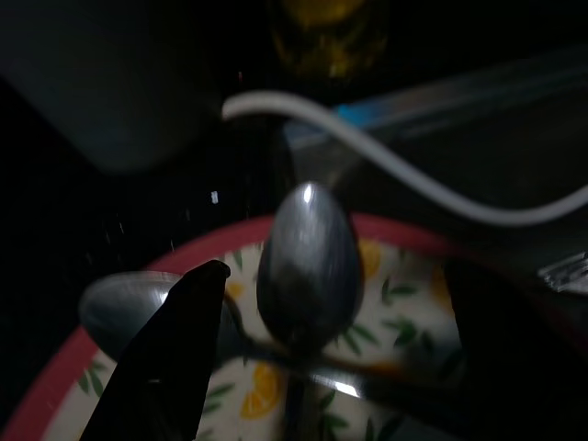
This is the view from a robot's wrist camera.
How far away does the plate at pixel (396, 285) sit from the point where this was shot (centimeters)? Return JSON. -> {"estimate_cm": 13.7}
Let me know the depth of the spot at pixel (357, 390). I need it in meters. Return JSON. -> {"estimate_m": 0.124}
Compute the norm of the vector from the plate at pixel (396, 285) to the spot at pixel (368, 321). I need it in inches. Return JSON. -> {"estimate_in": 0.7}
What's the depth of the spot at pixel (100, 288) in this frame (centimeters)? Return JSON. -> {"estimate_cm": 14.0}
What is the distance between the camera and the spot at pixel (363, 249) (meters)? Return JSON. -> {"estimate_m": 0.144}
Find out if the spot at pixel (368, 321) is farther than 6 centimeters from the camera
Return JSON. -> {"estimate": true}
